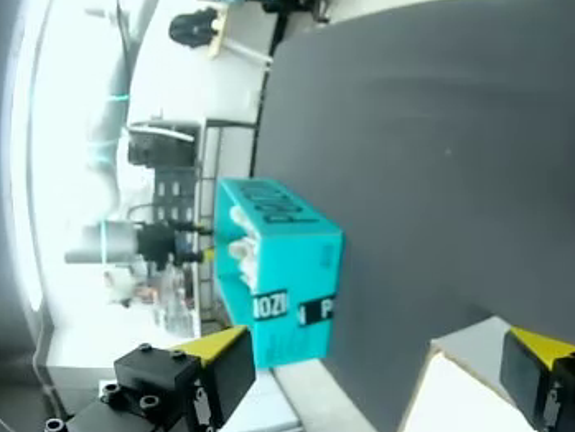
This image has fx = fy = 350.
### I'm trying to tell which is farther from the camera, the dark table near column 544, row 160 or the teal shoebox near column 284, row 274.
teal shoebox

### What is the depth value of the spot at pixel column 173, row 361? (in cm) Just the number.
8.3

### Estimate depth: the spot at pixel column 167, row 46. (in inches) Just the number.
110.6

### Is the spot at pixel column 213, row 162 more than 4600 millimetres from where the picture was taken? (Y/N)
N.

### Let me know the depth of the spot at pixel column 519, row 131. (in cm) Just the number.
28.7

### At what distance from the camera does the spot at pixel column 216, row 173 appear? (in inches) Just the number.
131.5

